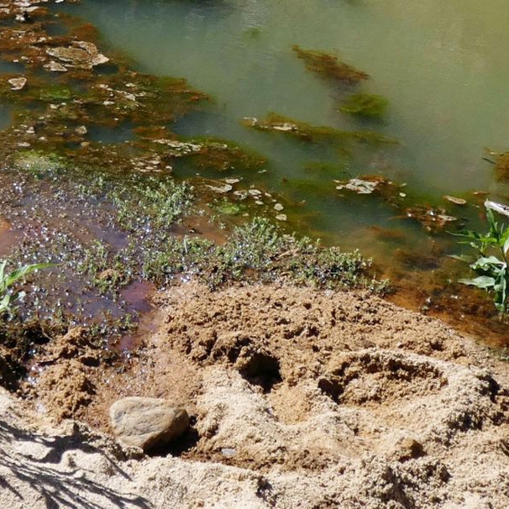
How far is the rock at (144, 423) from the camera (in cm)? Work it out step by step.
Endpoints: (109, 423), (189, 423)
Actual size ~ 30.4 cm
Apparent size = 189 - 109 = 80 px
Focal length ~ 810 px
Distance = focal length * actual size / apparent size = 810 * 30.4 / 80 = 307.8 cm
